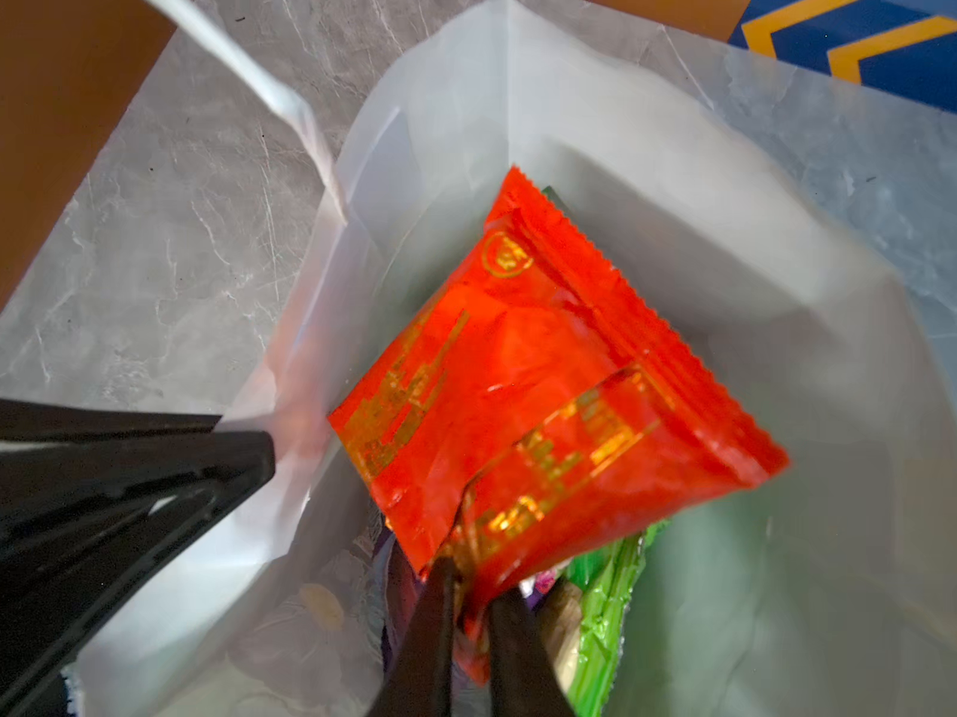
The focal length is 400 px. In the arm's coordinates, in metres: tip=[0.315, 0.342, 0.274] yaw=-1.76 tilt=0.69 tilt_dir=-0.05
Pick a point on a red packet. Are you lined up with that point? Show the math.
Red packet: at (537, 424)
Going straight down, the gripper lands at: (465, 577)
Offset right in the image: about 0.017 m
Offset up in the image: about 0.033 m
Image right, in the arm's axes = (cos(yaw), sin(yaw)) = (cos(-1.76), sin(-1.76)) = (-0.188, -0.982)
Image up, in the arm's axes = (-sin(yaw), cos(yaw)) = (0.982, -0.188)
Move = offset right * image right + offset up * image up = 0.017 * (-0.188, -0.982) + 0.033 * (0.982, -0.188) = (0.029, -0.023) m
Target = tip + move = (0.315, 0.342) + (0.029, -0.023) = (0.344, 0.319) m
Length of the move = sqrt(0.029^2 + (-0.023)^2) = 0.037 m
Lined up (within 0.02 m)? 0.037 >= 0.02, so no
